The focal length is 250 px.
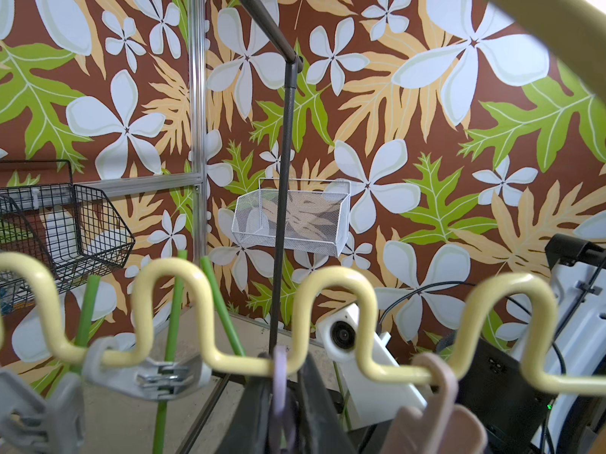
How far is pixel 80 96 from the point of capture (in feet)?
1.440

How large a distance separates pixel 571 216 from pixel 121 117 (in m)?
0.929

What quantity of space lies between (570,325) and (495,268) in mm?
371

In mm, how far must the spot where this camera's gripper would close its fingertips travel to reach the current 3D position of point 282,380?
22

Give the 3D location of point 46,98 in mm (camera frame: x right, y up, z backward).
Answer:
(-427, 200, -392)

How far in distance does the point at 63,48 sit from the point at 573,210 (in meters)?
0.967

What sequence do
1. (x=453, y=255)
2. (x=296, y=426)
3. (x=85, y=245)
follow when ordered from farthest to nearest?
(x=453, y=255)
(x=85, y=245)
(x=296, y=426)

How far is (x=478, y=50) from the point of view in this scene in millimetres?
507

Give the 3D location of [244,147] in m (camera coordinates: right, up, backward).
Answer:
(-0.170, 0.212, -0.715)

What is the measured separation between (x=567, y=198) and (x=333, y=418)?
0.682m

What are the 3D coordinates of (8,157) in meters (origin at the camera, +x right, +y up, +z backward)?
(-0.455, 0.100, -0.361)

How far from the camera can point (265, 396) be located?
0.073 meters

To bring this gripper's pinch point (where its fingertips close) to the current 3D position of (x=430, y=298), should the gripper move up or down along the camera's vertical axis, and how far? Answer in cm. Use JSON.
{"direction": "down", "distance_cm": 11.5}

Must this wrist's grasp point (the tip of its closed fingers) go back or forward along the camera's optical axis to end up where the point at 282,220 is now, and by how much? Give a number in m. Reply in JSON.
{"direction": "forward", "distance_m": 0.349}

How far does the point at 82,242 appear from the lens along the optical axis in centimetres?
47.5

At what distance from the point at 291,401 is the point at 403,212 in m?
0.599

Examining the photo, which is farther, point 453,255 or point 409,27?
point 453,255

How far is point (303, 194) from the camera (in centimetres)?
68.7

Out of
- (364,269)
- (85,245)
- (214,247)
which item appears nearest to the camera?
(85,245)

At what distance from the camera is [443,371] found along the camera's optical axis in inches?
3.29

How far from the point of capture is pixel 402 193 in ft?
1.994

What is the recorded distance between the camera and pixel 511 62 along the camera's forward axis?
497mm

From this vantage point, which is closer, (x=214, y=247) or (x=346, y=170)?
(x=346, y=170)

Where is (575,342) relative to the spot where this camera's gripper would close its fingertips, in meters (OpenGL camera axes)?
(0.255, -0.050, -0.156)

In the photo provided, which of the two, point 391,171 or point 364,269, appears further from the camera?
point 364,269

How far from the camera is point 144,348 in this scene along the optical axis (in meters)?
0.080

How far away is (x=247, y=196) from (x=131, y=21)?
1.392 feet
